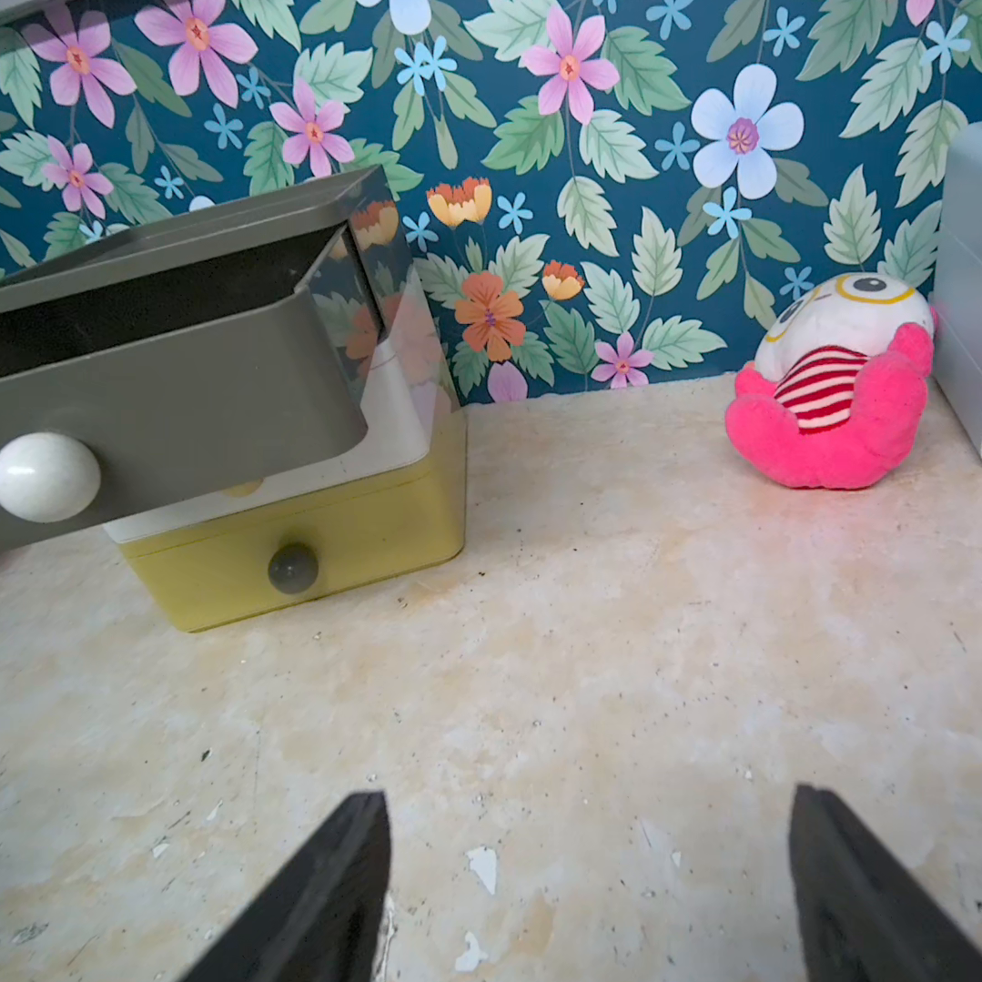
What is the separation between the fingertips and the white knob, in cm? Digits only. 22
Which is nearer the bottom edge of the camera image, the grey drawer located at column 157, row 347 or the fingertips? The fingertips
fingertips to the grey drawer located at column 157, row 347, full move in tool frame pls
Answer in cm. 14 to the left, then 3 up, then 14 forward
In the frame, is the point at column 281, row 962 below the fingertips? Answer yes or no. Yes
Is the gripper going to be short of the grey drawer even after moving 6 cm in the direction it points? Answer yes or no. Yes
